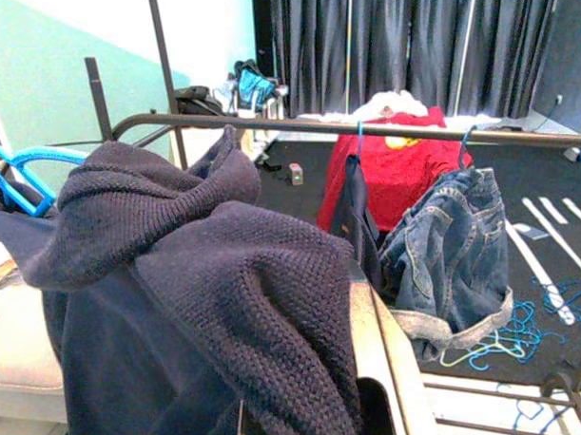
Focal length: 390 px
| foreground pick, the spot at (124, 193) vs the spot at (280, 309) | The spot at (280, 309). |
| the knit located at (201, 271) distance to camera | 3in. |
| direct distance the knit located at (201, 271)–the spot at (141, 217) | 1in. |
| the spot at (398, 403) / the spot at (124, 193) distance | 3in. |
